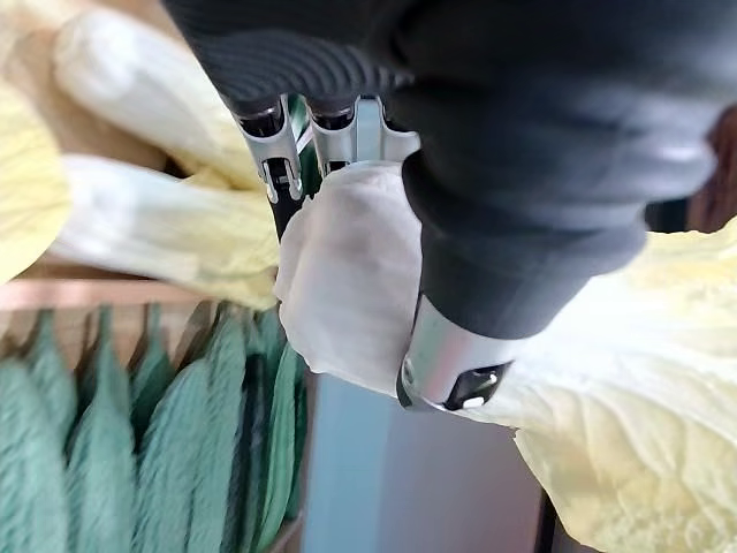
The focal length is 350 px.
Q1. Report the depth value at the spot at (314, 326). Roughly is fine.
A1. About 13 centimeters

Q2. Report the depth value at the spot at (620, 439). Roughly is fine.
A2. About 13 centimeters

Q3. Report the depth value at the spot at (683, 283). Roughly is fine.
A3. About 13 centimeters

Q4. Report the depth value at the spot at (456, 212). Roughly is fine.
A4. About 6 centimeters

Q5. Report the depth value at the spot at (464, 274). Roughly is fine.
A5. About 7 centimeters

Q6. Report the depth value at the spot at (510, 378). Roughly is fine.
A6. About 13 centimeters

